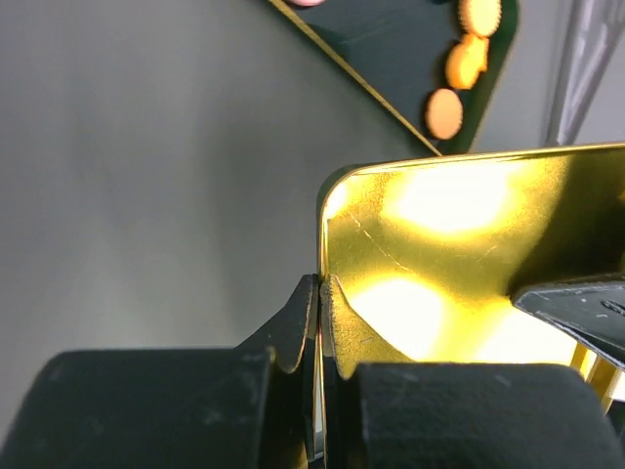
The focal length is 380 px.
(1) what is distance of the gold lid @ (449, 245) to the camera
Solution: Roughly 0.164 m from the viewpoint.
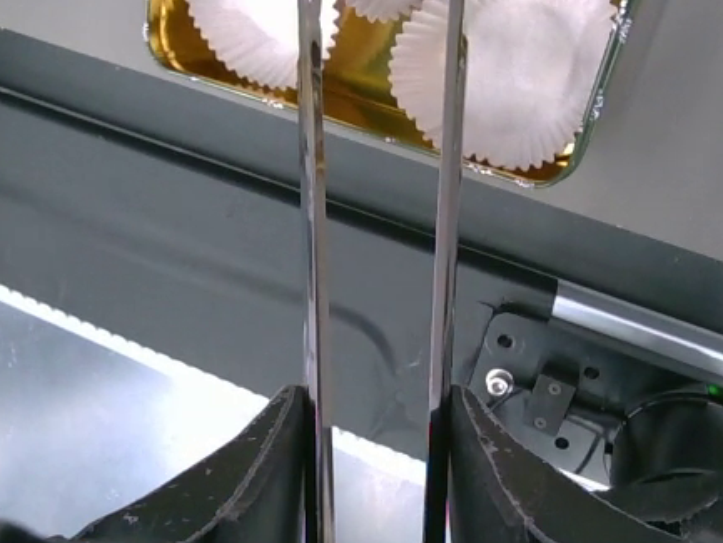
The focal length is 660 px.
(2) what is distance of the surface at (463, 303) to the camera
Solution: Roughly 0.302 m from the viewpoint.
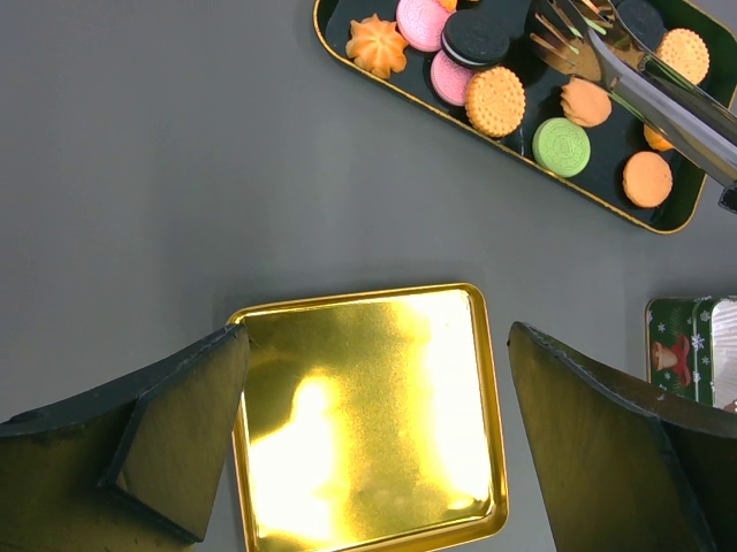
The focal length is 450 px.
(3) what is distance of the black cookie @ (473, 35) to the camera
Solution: Roughly 0.297 m from the viewpoint.
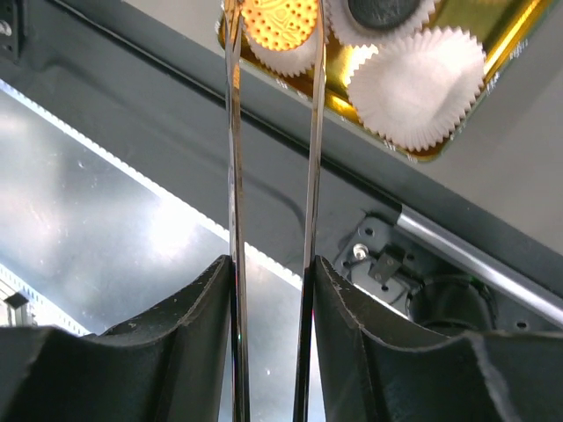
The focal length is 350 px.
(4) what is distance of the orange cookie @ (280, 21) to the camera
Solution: Roughly 0.150 m from the viewpoint.
